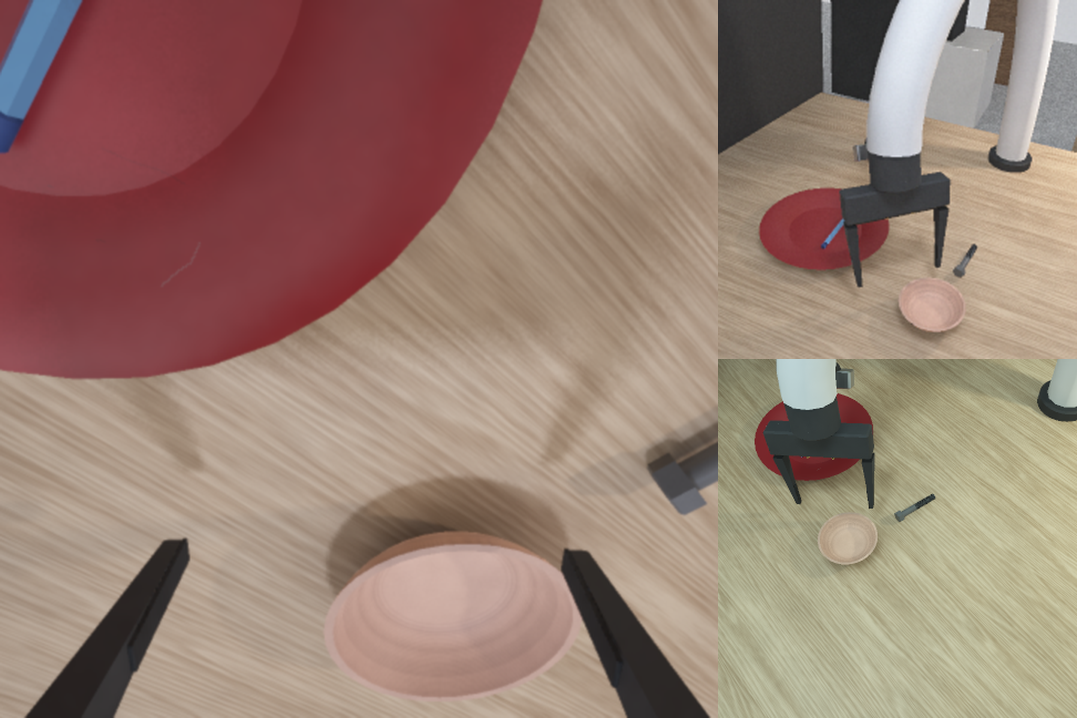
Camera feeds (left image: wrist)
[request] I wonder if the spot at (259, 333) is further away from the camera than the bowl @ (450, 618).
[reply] No.
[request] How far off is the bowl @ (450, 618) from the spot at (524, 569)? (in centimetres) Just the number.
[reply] 4.0
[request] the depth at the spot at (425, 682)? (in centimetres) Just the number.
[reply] 20.7
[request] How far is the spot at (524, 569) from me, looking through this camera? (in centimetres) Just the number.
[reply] 19.1
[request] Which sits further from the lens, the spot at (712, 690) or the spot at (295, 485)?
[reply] spot at (712, 690)
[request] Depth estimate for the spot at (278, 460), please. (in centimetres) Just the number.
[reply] 17.4
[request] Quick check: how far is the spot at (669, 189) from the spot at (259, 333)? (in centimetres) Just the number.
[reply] 10.5
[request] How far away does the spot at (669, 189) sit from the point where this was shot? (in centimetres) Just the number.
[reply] 13.2
